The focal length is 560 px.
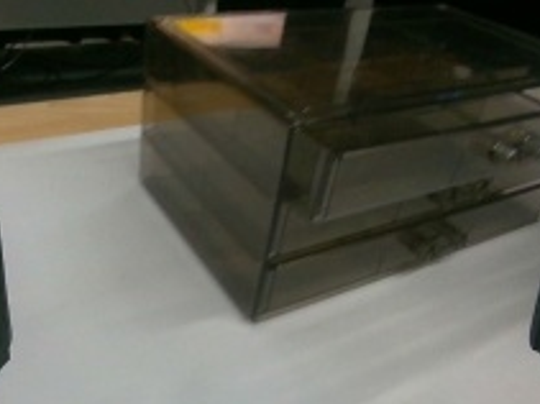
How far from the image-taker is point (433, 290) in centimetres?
30.7

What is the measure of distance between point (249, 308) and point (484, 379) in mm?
112

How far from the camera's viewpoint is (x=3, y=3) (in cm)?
152.4

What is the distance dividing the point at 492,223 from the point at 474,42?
0.11m

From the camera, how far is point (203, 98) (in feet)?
0.85

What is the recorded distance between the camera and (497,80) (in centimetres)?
28.8

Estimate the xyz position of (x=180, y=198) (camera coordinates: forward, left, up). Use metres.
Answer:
(0.299, 0.049, 0.002)

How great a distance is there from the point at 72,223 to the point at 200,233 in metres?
0.07

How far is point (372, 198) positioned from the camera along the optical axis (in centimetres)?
22.7

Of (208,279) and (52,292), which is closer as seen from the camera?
(52,292)

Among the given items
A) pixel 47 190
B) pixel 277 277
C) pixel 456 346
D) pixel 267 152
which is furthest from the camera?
pixel 47 190

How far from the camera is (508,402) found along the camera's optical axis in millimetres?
252

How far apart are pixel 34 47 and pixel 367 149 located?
207.3 cm

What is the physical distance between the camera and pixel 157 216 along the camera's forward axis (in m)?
0.32

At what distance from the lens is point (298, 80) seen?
0.24 m

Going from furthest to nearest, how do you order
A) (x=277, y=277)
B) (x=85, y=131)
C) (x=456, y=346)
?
(x=85, y=131) > (x=456, y=346) > (x=277, y=277)

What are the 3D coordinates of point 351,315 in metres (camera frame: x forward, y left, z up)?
(0.279, -0.040, -0.057)

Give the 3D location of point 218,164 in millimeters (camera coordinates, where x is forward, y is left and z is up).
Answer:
(258, 24, 17)

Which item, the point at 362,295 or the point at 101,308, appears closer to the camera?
the point at 101,308

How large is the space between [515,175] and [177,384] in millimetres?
225

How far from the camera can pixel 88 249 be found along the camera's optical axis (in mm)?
284

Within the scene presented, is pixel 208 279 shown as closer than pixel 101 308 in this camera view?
No

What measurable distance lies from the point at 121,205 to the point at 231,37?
0.379 feet
